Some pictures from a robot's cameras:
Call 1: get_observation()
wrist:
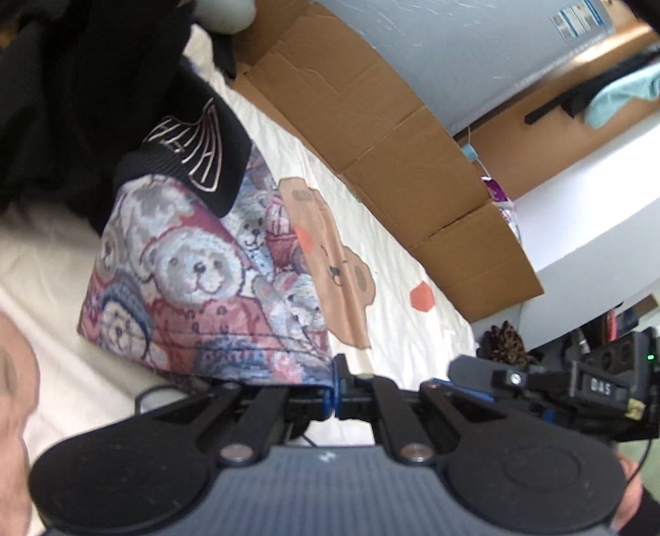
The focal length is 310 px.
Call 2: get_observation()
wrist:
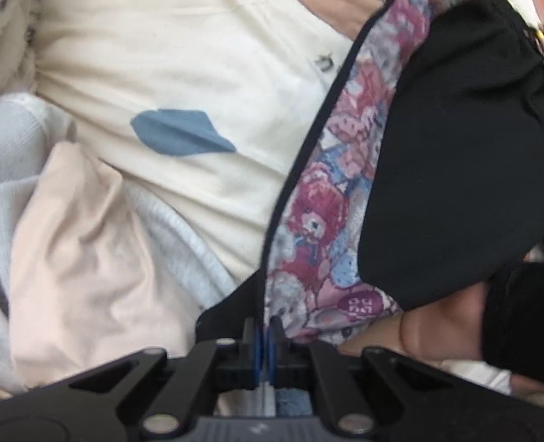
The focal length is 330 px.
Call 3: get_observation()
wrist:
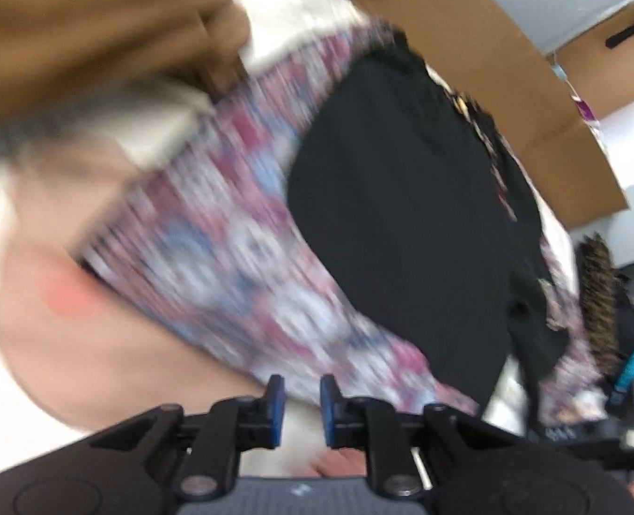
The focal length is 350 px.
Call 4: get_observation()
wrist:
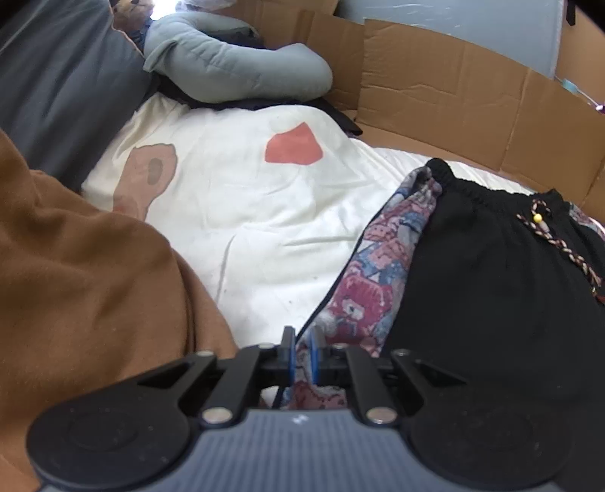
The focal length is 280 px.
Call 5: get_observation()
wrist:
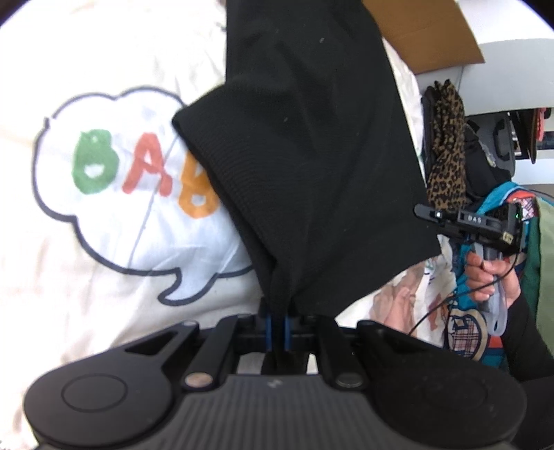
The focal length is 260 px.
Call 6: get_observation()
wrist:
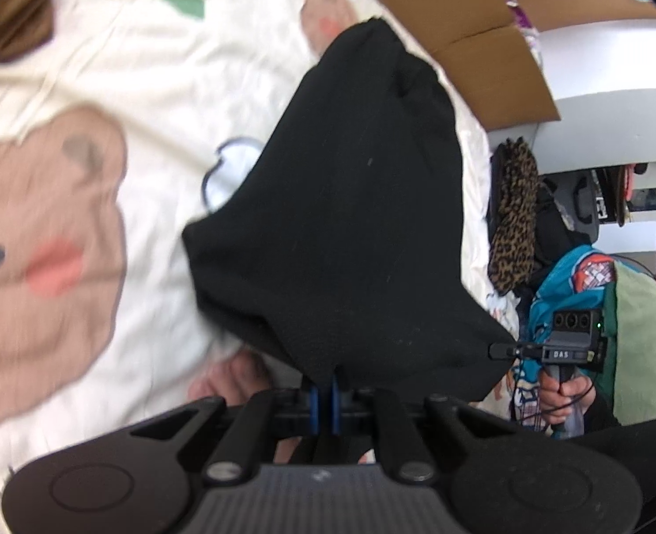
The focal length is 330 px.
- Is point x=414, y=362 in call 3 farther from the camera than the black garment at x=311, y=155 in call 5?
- Yes
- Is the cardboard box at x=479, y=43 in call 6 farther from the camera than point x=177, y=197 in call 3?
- Yes
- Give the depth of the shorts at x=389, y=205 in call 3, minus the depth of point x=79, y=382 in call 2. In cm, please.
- 22.9 cm
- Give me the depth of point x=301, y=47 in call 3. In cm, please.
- 28.5 cm
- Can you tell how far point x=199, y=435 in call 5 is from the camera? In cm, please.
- 3.8 cm
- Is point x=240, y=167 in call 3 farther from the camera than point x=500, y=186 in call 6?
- No
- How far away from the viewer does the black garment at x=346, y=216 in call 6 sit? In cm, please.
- 26.8 cm
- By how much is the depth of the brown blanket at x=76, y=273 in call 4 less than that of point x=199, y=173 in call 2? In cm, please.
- 13.4 cm
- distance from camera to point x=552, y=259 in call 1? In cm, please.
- 50.7 cm
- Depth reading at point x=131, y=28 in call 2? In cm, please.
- 21.5 cm
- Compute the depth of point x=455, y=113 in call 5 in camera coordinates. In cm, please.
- 42.1 cm
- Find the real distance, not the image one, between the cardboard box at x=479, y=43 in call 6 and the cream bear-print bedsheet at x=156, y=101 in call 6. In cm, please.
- 56.7 cm
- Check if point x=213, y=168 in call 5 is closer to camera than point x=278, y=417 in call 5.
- No
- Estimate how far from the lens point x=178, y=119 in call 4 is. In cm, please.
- 29.9 cm
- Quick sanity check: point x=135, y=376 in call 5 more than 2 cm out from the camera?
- Yes
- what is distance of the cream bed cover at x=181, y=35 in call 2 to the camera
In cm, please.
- 22.9 cm
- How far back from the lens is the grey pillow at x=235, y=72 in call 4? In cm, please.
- 26.8 cm
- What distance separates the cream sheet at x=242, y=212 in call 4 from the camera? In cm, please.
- 24.9 cm
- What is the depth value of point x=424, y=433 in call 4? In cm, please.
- 4.8 cm
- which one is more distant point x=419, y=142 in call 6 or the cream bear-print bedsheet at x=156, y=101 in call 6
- Point x=419, y=142 in call 6
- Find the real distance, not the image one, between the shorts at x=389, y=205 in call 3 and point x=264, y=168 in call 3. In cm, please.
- 11.5 cm
